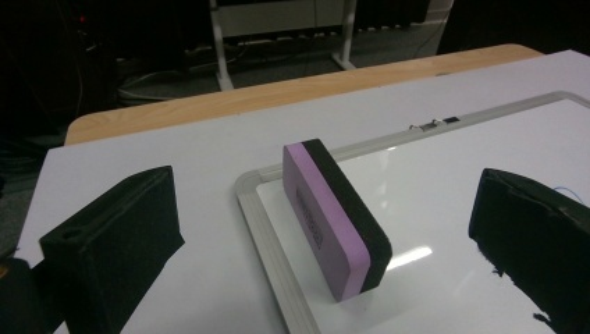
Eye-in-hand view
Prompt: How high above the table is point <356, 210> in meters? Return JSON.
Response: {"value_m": 0.060}

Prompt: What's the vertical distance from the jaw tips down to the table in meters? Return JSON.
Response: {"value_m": 0.118}

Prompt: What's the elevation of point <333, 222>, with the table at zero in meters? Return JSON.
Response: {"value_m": 0.059}

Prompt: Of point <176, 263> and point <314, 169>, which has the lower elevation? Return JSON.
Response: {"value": "point <176, 263>"}

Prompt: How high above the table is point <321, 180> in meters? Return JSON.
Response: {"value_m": 0.059}

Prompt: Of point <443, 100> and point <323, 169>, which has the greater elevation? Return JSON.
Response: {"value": "point <323, 169>"}

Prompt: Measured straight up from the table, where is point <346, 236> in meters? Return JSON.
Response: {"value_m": 0.059}

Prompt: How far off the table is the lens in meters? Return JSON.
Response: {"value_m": 0.201}

